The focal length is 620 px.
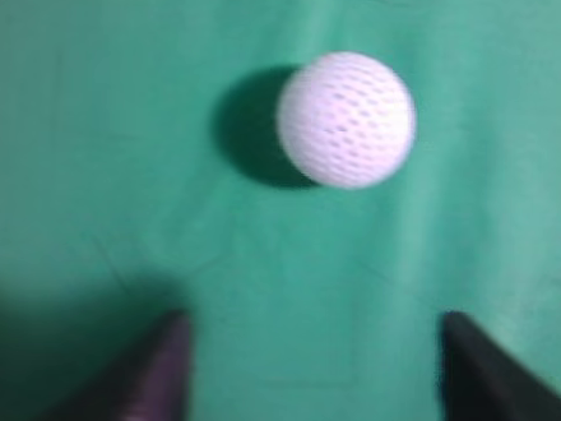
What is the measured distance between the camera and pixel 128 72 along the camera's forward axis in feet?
0.704

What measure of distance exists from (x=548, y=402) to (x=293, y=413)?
141mm

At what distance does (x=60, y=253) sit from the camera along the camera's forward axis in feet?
0.718

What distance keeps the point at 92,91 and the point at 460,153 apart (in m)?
0.127

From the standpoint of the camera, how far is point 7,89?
219 millimetres

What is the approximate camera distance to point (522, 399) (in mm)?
85

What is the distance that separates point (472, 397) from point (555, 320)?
0.126 meters

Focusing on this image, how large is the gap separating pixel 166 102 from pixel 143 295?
0.066m

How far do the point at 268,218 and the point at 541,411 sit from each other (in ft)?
0.455

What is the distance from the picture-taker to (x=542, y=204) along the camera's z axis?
20.6 cm

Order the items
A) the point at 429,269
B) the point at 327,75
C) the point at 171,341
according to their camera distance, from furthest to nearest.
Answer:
the point at 429,269
the point at 327,75
the point at 171,341

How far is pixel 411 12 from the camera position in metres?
0.210

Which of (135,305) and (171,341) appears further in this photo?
(135,305)

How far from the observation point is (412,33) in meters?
0.210

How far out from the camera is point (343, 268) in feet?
0.697

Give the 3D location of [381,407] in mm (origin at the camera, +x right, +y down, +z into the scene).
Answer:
(34, 66, 213)

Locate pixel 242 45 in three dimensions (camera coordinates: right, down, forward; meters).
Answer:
(-0.013, -0.056, 0.211)

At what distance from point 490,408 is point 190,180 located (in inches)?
5.65

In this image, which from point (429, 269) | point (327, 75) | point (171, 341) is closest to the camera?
point (171, 341)

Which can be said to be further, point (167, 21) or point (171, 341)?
point (167, 21)

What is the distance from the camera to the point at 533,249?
207 mm

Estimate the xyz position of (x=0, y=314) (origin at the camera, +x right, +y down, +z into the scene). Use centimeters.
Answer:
(-9.4, 3.5, 22.1)

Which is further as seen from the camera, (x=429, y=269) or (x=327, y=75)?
(x=429, y=269)
